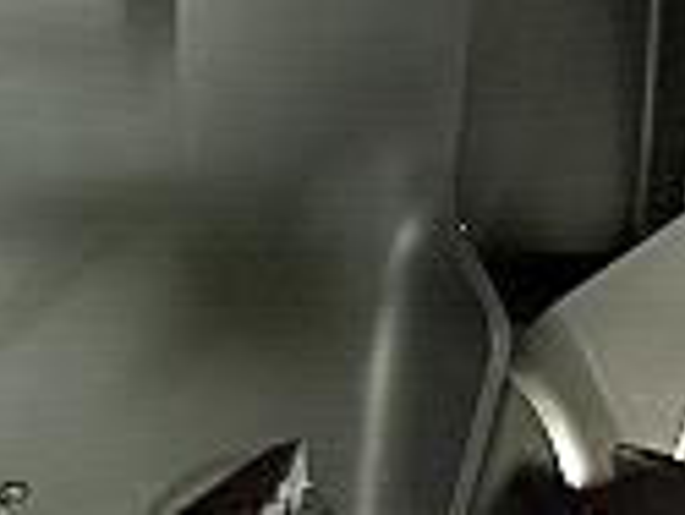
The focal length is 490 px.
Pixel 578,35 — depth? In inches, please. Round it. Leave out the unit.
11
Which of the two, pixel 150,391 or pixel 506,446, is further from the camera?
pixel 506,446
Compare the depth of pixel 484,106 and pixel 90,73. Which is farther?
pixel 484,106
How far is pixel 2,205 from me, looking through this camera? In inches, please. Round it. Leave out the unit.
6
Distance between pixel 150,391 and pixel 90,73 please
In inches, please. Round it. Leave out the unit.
4
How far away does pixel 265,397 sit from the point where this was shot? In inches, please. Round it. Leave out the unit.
8
